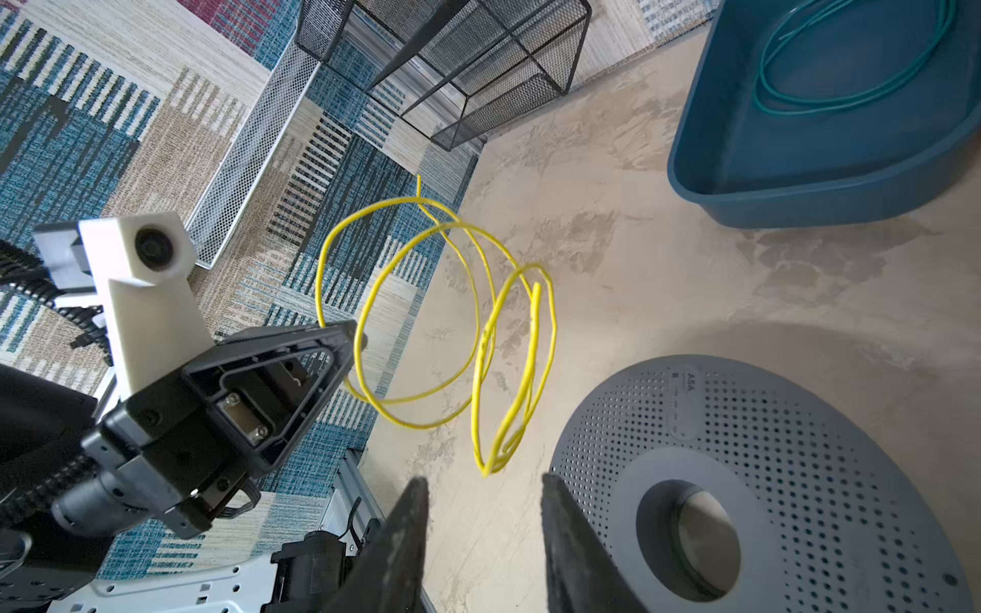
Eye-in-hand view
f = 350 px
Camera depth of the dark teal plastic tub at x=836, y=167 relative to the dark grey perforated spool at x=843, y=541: farther.
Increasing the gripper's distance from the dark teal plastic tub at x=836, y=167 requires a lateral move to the left.
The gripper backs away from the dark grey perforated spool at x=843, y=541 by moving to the left.
